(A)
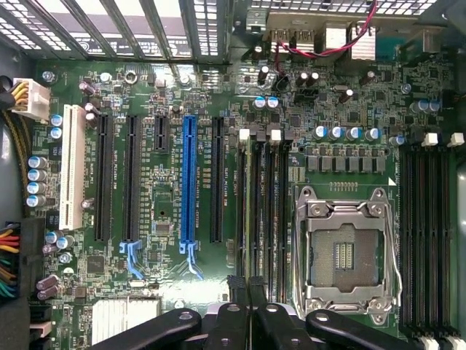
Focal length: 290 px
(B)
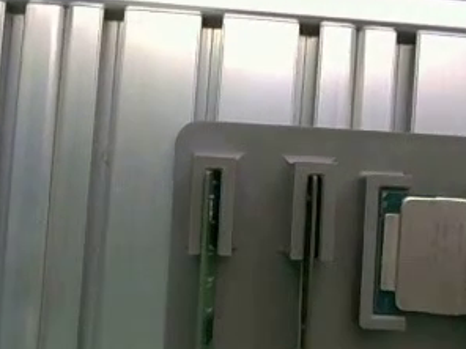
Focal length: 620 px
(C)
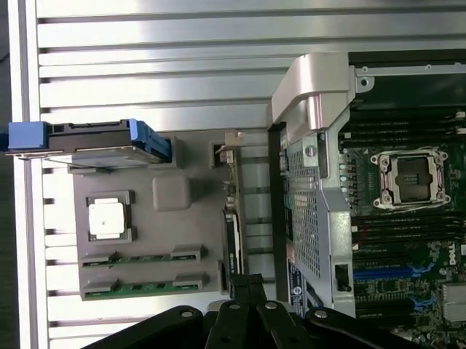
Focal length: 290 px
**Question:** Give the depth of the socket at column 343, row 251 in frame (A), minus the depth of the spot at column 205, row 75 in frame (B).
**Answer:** -4.1 cm

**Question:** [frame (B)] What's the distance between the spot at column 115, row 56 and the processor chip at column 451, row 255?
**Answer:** 15.3 cm

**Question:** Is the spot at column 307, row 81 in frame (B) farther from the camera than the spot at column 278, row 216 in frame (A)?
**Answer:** yes

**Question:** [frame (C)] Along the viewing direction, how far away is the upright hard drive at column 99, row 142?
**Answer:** 22.2 cm

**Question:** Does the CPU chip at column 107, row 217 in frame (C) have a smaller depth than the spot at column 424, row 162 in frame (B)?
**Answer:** no

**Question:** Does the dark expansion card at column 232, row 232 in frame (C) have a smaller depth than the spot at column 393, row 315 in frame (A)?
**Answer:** no

